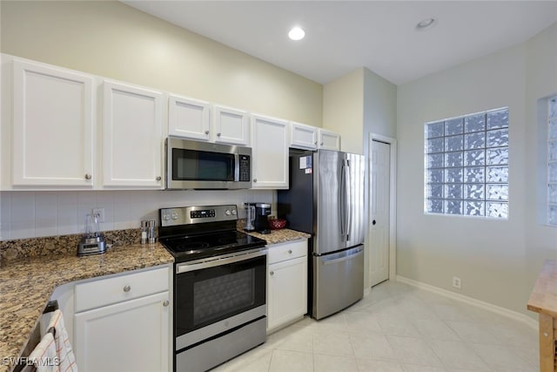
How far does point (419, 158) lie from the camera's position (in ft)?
10.6

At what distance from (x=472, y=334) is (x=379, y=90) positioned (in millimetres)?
2924

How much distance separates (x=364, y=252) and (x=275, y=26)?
2676mm

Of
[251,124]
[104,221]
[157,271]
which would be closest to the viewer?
[157,271]

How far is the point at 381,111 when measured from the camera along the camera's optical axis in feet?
10.5

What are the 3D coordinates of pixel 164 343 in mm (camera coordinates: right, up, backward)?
(-772, -1062, -1557)

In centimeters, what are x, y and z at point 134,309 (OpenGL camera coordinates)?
(-91, -78, -146)

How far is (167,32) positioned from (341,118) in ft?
7.28

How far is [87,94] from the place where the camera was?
1.54 meters

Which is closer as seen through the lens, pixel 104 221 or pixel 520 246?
pixel 104 221

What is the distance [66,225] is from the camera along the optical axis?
1729mm

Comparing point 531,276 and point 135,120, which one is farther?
point 531,276

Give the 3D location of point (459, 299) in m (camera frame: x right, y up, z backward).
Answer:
(2.24, -1.40, -2.85)

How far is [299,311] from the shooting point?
92.3 inches

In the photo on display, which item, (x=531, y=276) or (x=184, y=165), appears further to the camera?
(x=531, y=276)

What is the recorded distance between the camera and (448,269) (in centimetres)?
294

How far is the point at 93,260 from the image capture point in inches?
59.4

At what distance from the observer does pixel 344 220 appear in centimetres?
254

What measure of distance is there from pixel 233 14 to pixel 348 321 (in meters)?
3.19

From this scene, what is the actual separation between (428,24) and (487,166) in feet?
5.69

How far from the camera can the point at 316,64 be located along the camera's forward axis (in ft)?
9.54

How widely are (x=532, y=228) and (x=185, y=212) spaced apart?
3.46 metres

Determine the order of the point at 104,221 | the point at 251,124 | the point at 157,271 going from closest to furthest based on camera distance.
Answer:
the point at 157,271 → the point at 104,221 → the point at 251,124
